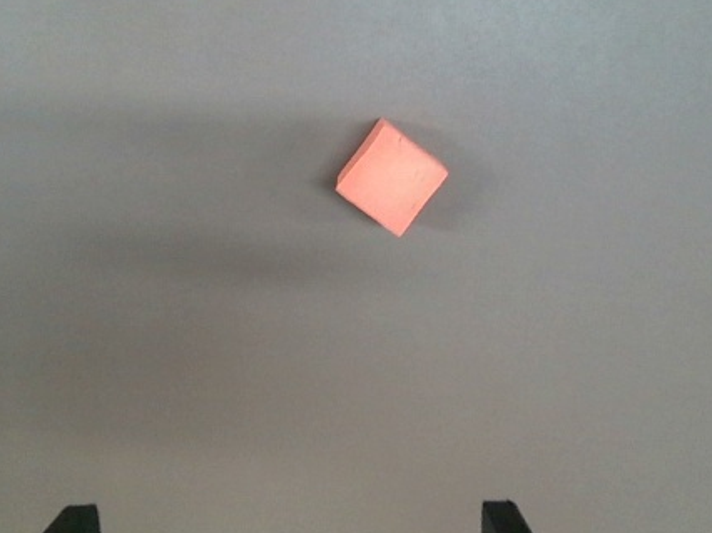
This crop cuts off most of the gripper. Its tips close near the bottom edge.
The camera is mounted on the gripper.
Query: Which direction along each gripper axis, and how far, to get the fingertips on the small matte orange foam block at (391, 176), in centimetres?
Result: It's 5.7 centimetres right, 9.8 centimetres up and 34.0 centimetres forward in the gripper's frame.
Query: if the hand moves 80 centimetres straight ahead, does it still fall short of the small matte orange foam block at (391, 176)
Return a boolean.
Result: False
